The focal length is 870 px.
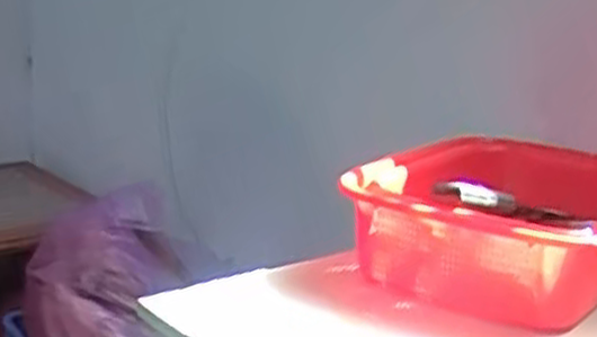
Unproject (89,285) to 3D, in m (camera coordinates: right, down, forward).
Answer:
(-0.345, 0.193, 1.427)

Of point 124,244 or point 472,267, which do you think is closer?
point 472,267

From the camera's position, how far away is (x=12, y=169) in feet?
7.802

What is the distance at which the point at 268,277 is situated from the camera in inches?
34.92

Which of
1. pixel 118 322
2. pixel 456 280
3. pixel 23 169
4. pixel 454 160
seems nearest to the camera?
pixel 456 280

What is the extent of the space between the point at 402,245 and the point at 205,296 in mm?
208

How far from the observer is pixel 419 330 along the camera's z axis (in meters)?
0.813

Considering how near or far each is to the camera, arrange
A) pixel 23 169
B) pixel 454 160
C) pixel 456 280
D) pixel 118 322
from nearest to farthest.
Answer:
1. pixel 456 280
2. pixel 454 160
3. pixel 118 322
4. pixel 23 169

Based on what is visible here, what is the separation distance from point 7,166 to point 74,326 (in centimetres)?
113.0

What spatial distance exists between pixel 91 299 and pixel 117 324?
67 mm

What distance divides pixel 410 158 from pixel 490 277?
213 millimetres

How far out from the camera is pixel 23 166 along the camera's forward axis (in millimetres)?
2407

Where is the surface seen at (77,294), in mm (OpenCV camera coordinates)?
(-365, 208, 1425)

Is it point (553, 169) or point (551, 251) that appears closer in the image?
point (551, 251)

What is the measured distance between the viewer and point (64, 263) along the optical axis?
1.453 m

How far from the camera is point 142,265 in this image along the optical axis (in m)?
1.448

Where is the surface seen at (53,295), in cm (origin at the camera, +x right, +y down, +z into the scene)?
(-39.9, 20.7, 140.6)

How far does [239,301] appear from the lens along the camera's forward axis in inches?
32.99

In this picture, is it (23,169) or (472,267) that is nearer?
(472,267)

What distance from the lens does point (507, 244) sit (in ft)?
2.491

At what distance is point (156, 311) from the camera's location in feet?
2.673

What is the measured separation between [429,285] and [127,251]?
2.307ft

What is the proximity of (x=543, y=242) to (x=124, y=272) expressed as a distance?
2.867 feet
